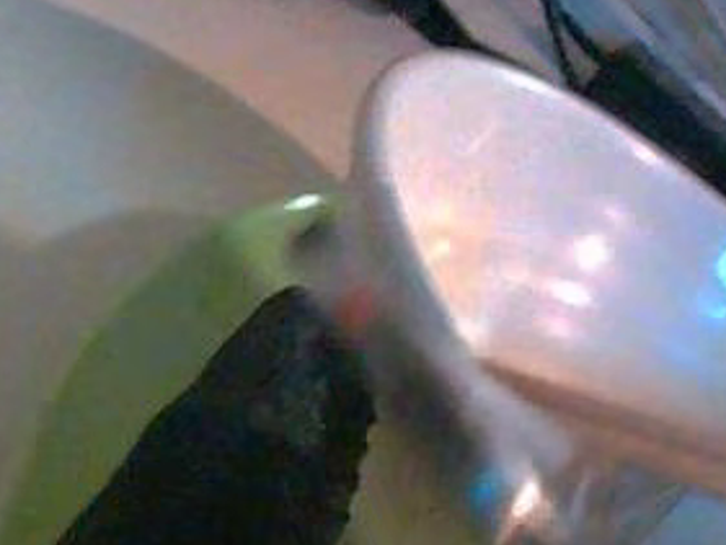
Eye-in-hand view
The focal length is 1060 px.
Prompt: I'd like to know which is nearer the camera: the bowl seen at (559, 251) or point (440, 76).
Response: point (440, 76)

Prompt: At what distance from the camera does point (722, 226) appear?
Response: 207 millimetres

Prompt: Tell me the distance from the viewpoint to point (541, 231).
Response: 191 millimetres

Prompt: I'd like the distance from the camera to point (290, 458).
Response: 80 millimetres

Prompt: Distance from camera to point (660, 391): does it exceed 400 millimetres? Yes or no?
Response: no

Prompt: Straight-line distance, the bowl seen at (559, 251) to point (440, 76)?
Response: 49 millimetres

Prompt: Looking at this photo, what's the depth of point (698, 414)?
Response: 199 millimetres

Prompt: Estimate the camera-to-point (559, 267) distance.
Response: 194 millimetres

